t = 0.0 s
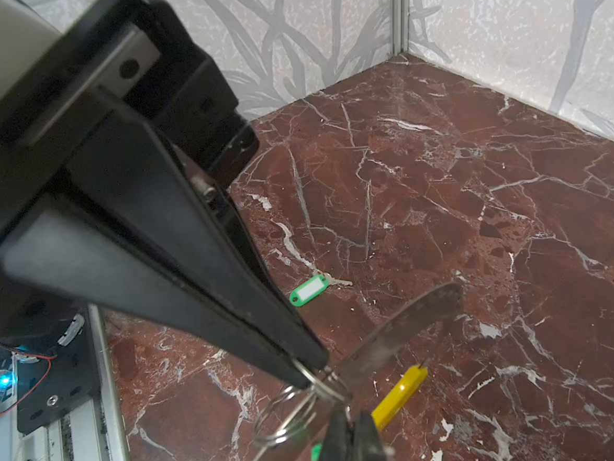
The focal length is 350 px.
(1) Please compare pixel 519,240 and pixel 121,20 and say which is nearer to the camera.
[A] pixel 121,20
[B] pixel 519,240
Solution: A
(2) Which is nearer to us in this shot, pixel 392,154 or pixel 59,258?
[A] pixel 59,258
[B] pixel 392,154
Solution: A
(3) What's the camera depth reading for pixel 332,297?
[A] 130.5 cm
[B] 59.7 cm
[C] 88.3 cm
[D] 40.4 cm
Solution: D
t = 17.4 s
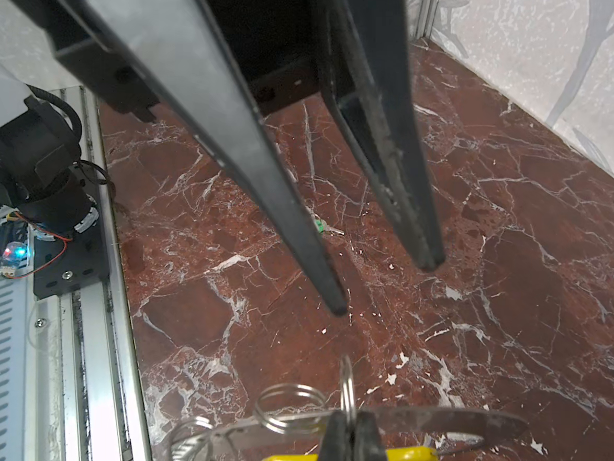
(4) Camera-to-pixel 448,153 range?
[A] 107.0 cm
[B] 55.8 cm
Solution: B
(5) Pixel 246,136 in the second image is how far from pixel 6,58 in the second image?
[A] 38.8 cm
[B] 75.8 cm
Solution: B
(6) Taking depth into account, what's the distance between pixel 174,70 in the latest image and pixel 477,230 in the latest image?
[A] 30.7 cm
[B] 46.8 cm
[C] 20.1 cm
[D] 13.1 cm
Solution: B
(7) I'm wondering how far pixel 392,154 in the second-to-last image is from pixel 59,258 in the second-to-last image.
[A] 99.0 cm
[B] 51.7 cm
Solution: B
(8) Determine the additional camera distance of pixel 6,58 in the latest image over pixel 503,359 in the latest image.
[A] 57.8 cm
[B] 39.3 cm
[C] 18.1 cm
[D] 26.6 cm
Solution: D
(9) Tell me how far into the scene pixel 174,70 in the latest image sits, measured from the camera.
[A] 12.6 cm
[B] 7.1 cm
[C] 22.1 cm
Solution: B
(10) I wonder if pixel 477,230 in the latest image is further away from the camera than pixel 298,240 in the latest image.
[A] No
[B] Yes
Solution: B
